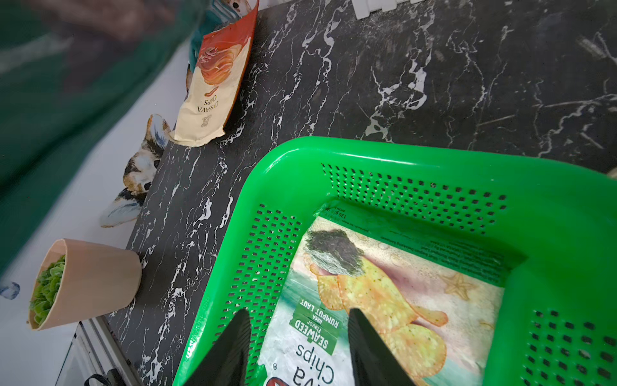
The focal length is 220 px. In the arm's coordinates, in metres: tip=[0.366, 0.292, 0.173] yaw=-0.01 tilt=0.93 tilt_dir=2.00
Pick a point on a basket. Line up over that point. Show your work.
Basket: at (540, 205)
Spot straight below the gripper: (369, 299)
Error right in the image ≈ 0.112 m
Error up in the image ≈ 0.052 m
Image right, in the arm's axes = (cos(yaw), sin(yaw)) = (cos(-0.01), sin(-0.01)) = (1.000, -0.010)
Image up, in the arm's axes = (-sin(yaw), cos(yaw)) = (0.010, 1.000)
Move = error right * image right + error up * image up = 0.112 * (1.000, -0.010) + 0.052 * (0.010, 1.000) = (0.113, 0.051) m
New position = tip + move = (0.366, 0.292) + (0.113, 0.051) = (0.479, 0.343) m
Length of the move = sqrt(0.113^2 + 0.051^2) = 0.124 m
Lined up before the move (within 0.02 m)? 0.124 >= 0.02, so no
